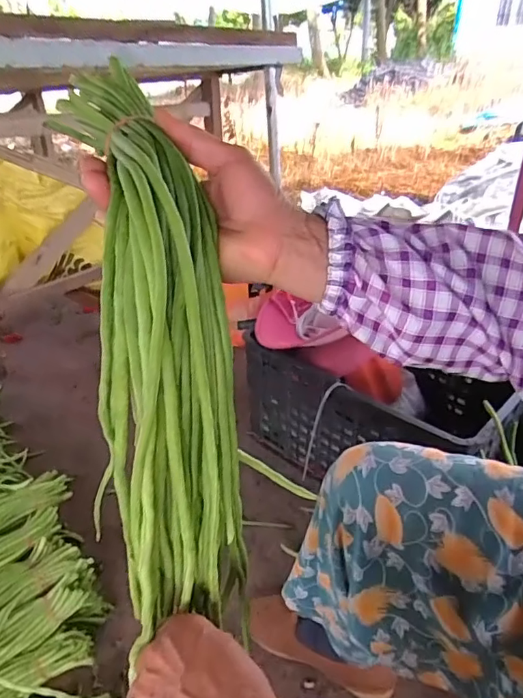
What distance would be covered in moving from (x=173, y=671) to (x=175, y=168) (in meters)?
0.297

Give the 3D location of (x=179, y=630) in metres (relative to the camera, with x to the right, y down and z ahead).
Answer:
(-0.052, 0.179, 0.325)

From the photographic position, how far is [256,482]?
3.421ft

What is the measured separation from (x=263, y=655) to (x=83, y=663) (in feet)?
0.834

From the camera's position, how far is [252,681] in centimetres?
29.1

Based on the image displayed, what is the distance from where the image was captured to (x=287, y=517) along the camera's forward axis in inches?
37.44

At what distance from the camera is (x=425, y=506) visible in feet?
1.411

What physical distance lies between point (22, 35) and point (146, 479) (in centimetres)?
105.2

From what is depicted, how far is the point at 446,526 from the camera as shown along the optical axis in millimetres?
423

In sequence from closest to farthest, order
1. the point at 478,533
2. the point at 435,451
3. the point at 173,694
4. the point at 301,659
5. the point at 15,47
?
the point at 173,694, the point at 478,533, the point at 435,451, the point at 301,659, the point at 15,47

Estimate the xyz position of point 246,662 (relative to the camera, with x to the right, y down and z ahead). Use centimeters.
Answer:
(-0.9, 18.7, 30.5)

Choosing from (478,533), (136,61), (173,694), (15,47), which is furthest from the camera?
(136,61)

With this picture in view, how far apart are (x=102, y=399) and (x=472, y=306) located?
0.232 metres

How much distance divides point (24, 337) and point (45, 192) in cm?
44.9

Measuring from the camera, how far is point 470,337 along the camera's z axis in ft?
1.084

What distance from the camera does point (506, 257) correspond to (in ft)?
1.066

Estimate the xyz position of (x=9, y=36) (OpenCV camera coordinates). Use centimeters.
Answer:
(-48.1, -59.6, 97.4)

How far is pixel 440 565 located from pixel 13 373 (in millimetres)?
1265

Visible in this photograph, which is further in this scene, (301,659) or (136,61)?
(136,61)

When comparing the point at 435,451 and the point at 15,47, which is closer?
the point at 435,451

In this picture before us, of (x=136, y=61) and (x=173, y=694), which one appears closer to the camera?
(x=173, y=694)

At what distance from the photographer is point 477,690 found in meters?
0.469

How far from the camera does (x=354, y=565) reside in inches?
18.48
